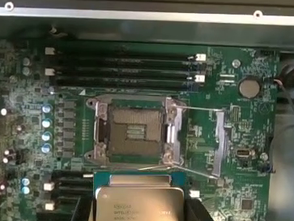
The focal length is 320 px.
camera-to-point at (281, 207) distance (cm): 36
dist the point at (77, 188) to the point at (80, 124) (cm): 7
dist the point at (62, 8) to the point at (281, 207) (cm): 32
